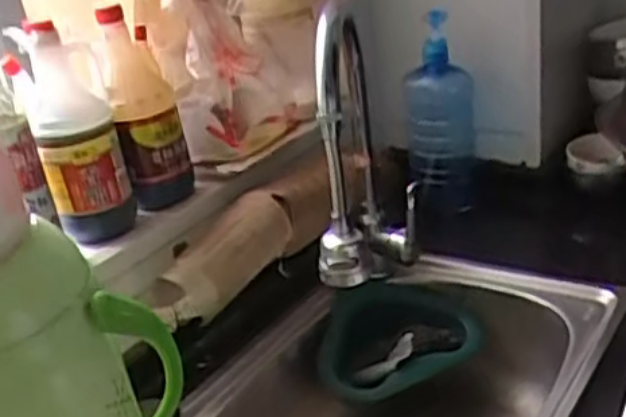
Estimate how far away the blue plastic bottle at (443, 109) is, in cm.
111.8
